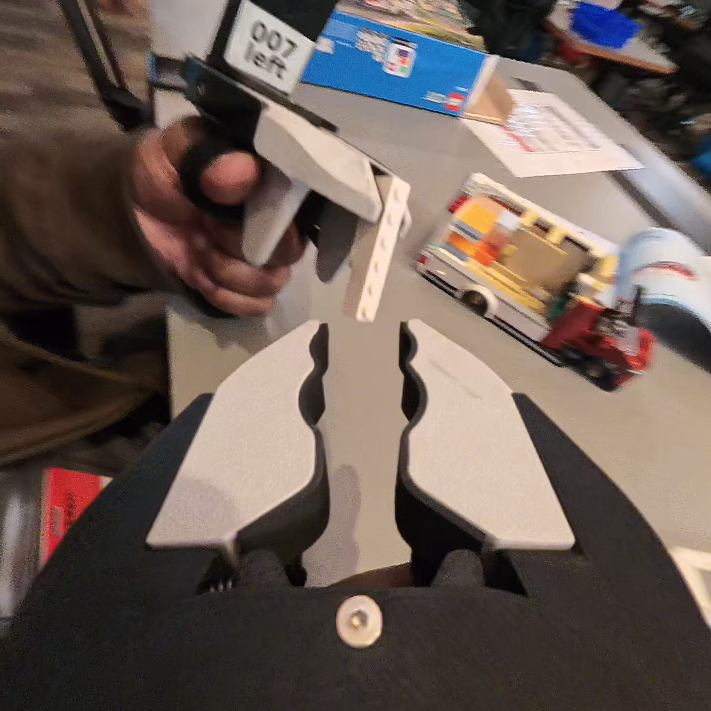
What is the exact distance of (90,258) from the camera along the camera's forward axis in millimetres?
239

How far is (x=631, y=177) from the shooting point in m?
0.55

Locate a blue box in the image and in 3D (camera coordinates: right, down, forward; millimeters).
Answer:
[396,61], at (51, -349, 457)

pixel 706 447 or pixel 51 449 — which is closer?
pixel 51 449

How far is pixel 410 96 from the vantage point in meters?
0.49

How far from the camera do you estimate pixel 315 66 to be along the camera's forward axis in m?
0.45

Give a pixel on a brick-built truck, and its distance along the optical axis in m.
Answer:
[521,267], 0.305 m

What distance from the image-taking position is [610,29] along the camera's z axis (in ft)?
6.10

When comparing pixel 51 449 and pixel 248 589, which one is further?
pixel 51 449

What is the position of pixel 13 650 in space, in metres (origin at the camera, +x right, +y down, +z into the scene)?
(-0.044, 0.038, 0.053)

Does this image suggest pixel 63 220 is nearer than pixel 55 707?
No

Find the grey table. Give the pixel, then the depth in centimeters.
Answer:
[597, 431], 27.7 centimeters

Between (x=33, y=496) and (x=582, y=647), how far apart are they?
221 millimetres

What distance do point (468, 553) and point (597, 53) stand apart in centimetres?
263.1

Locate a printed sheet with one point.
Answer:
[552,136]

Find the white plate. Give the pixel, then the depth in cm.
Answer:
[380,253], 13.2 cm

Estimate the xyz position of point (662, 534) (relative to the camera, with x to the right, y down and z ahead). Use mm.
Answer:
(195, 113, 242)

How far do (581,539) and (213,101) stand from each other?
7.01 inches

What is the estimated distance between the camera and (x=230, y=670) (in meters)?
0.05

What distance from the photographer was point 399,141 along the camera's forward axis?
0.45m

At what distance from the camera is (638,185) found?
54.4cm

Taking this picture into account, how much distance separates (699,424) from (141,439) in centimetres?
41.0
